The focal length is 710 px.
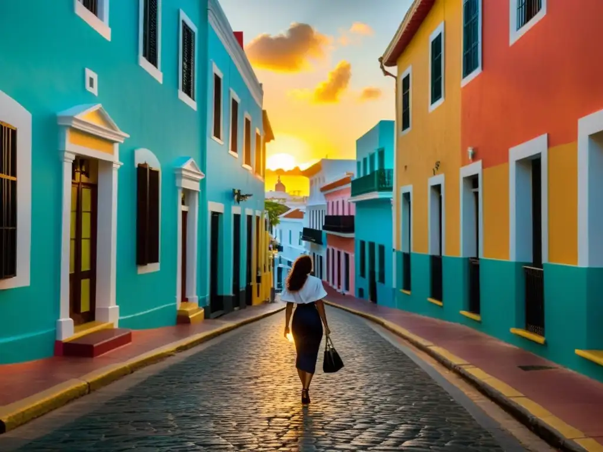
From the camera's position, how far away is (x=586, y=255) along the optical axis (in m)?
8.01

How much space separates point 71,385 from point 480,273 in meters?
7.79

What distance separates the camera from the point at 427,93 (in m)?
16.9

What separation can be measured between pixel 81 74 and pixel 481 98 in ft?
22.2

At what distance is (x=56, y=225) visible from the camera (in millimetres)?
9008

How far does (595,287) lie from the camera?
7.96 m

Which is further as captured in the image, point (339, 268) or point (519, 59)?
point (339, 268)

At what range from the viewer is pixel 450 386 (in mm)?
8078

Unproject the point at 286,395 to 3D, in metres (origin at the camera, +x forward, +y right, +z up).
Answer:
(7.43, -0.16, -1.78)

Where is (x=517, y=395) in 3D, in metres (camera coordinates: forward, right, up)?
(7.02, 2.14, -1.67)

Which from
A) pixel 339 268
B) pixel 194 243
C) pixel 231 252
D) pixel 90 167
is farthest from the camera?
pixel 339 268

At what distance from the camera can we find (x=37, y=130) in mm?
8523

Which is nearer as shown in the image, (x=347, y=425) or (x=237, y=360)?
(x=347, y=425)

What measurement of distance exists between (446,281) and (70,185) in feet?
28.3

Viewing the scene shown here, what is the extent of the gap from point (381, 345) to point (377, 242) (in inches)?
701

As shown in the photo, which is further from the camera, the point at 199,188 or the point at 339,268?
the point at 339,268

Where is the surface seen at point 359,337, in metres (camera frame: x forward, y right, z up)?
(12.88, 1.05, -2.02)

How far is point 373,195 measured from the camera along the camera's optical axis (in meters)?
28.1

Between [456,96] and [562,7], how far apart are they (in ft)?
17.8

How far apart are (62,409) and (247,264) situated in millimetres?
17077

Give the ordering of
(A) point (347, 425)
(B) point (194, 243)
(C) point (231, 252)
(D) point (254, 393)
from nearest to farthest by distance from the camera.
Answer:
(A) point (347, 425) → (D) point (254, 393) → (B) point (194, 243) → (C) point (231, 252)

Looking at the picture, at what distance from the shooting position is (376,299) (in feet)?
98.2

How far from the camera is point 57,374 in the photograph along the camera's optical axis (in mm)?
7707
